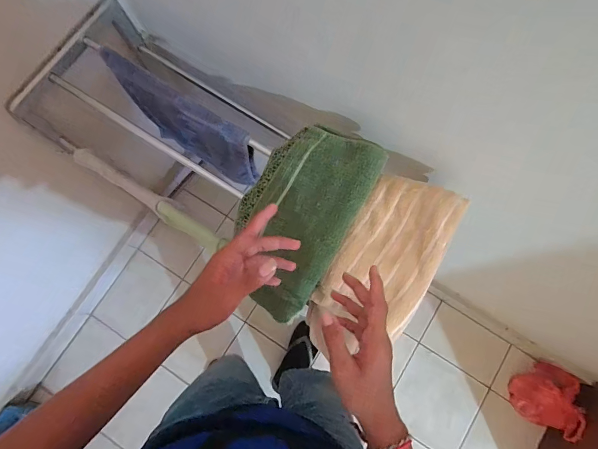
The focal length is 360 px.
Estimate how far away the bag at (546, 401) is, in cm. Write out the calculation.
Opposite edges: (508, 382), (586, 422)
Physical size ≈ 29.9 cm
Apparent size = √((586 − 508)² + (422 − 382)²) = 88 px
Depth = focal length × physical size ÷ apparent size = 360 × 29.9 ÷ 88 = 122.3 cm
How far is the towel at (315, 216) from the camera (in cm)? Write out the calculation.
Opposite edges: (374, 143), (274, 319)
Physical size ≈ 34.7 cm
Apparent size = √((374 − 274)² + (319 − 143)²) = 202 px
Depth = focal length × physical size ÷ apparent size = 360 × 34.7 ÷ 202 = 61.8 cm
